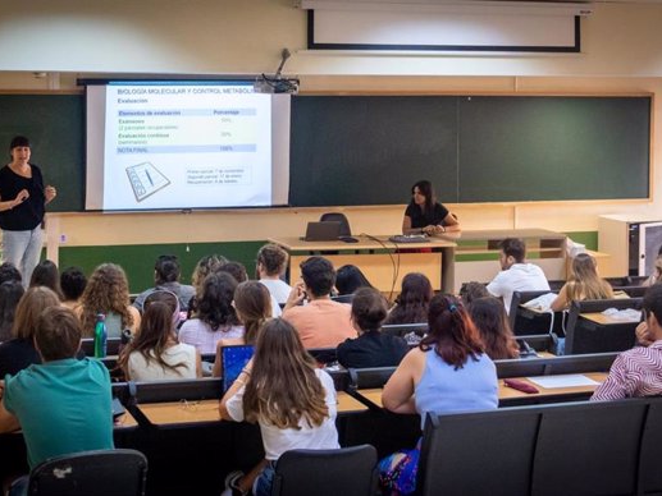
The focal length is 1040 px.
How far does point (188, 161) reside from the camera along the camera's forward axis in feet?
34.6

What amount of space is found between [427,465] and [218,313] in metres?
1.90

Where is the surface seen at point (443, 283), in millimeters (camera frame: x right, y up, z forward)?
(1122, -351, 10423)

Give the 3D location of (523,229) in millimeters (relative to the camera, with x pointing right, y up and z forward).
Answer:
(2105, 204, 11490)

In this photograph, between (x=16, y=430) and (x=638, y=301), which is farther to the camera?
(x=638, y=301)

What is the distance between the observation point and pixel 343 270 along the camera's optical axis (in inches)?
292

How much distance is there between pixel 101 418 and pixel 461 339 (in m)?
1.50

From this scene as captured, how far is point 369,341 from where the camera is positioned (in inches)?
200

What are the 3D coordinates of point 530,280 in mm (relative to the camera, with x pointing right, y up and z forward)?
(1439, -235, 7554)

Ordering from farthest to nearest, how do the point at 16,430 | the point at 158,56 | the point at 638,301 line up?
the point at 158,56
the point at 638,301
the point at 16,430

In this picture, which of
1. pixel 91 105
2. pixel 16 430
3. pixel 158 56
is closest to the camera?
pixel 16 430

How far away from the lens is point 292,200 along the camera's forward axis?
35.9 ft

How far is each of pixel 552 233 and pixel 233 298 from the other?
6.00 meters

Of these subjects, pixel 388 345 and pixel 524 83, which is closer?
pixel 388 345

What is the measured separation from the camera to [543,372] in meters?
5.23

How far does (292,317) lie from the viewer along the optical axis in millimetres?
5778

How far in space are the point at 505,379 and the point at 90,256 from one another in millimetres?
6343

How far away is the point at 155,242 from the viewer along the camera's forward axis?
35.1 ft

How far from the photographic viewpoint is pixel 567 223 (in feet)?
39.4

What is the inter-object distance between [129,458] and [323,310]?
238cm

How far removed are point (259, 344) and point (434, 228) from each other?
6552mm

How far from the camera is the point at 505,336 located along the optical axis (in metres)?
5.30

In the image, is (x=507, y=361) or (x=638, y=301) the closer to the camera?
(x=507, y=361)
